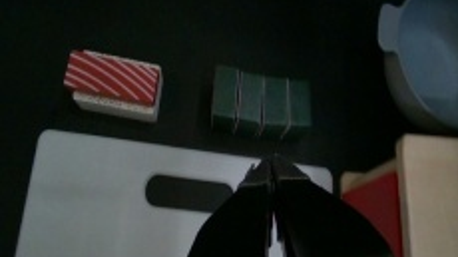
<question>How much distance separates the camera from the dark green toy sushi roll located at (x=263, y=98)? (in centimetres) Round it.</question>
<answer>28 centimetres</answer>
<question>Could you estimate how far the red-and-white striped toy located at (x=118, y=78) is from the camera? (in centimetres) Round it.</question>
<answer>27 centimetres</answer>
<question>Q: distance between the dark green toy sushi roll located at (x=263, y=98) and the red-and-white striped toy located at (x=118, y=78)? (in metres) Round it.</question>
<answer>0.13 metres</answer>
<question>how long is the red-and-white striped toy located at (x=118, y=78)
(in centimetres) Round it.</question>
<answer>8 centimetres</answer>
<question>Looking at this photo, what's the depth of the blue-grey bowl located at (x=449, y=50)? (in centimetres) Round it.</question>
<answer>34 centimetres</answer>
